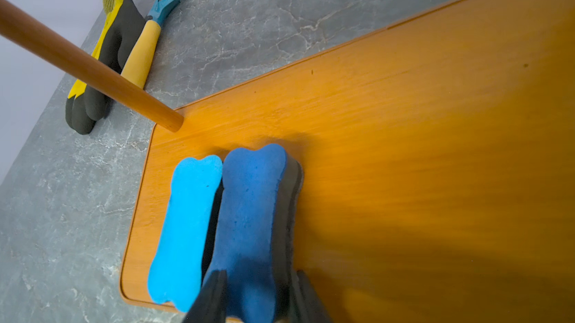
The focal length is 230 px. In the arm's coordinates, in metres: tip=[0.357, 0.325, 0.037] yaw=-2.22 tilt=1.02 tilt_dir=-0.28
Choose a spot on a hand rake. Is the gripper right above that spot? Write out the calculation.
Hand rake: at (152, 45)
Spot straight below the gripper: (256, 286)
Gap right in the picture: about -0.145 m
Gap up in the picture: about 0.225 m
Picture right, in the arm's axes = (cos(yaw), sin(yaw)) = (cos(-2.22), sin(-2.22)) = (-0.605, -0.797)
Picture up, in the arm's axes = (-sin(yaw), cos(yaw)) = (0.797, -0.605)
Move = gap right * picture right + gap up * picture up = -0.145 * (-0.605, -0.797) + 0.225 * (0.797, -0.605) = (0.267, -0.021) m
Target = tip + move = (0.357, 0.325) + (0.267, -0.021) = (0.624, 0.304) m
Length of the move = sqrt(0.267^2 + (-0.021)^2) = 0.268 m
Lined up (within 0.02 m)? 0.268 >= 0.02, so no
